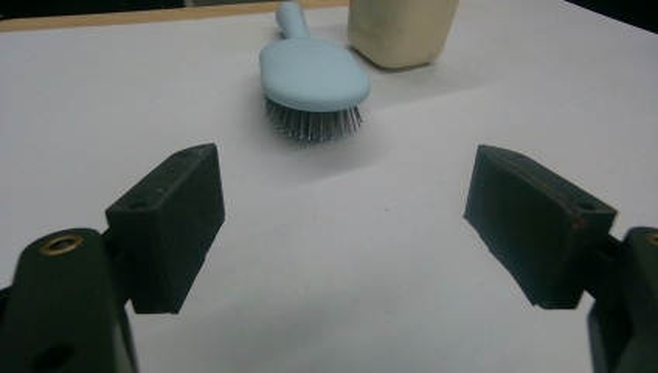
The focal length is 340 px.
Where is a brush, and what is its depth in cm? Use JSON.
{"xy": [314, 80], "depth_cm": 21.5}
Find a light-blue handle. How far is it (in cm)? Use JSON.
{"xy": [290, 19], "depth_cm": 32.5}
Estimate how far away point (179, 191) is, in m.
0.08
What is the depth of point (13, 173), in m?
0.19
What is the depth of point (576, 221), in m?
0.07
